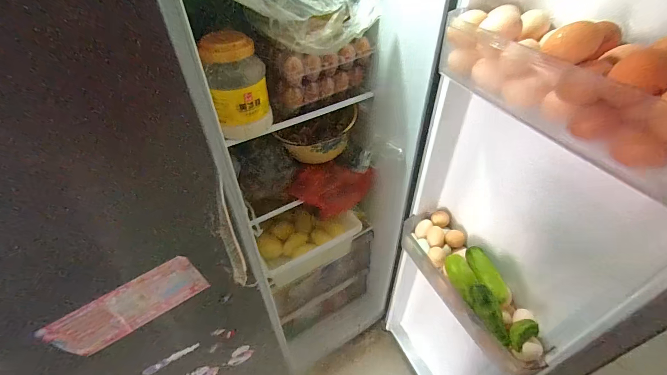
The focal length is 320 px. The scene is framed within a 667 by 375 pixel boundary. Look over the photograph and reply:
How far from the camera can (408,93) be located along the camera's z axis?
0.71 m

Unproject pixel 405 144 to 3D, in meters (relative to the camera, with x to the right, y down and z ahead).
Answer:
(0.179, -0.106, 0.785)

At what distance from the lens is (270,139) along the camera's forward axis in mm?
831

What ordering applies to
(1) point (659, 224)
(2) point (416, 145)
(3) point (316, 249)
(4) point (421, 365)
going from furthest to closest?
1. (4) point (421, 365)
2. (3) point (316, 249)
3. (2) point (416, 145)
4. (1) point (659, 224)

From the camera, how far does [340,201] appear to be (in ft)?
3.32

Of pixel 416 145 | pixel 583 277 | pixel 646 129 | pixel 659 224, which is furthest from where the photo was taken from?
pixel 416 145

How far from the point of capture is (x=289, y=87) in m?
0.69

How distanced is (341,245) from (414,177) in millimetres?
332

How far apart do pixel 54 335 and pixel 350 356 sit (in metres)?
1.10

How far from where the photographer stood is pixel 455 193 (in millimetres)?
733

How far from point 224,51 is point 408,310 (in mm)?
1066

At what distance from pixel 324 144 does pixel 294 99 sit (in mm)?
152

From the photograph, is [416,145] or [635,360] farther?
[635,360]

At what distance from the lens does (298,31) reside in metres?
0.57

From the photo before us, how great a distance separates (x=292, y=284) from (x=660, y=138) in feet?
3.00

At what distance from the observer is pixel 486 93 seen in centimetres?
44.6

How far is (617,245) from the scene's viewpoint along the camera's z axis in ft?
1.55

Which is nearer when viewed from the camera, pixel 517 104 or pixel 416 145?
pixel 517 104

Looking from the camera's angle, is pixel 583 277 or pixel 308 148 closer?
pixel 583 277

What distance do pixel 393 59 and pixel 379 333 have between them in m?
1.10

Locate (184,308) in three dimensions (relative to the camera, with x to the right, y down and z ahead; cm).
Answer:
(-58.2, 47.1, 123.9)

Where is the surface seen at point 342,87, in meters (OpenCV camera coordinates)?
(0.021, -0.243, 0.772)

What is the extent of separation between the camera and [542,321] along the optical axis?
59.6 cm
